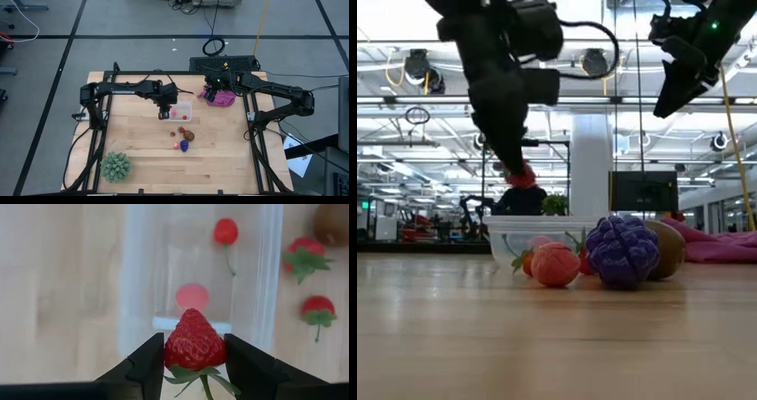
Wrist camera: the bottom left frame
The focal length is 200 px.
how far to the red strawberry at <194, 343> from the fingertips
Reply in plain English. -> The red strawberry at <194, 343> sits 2.2 centimetres from the gripper's fingertips.
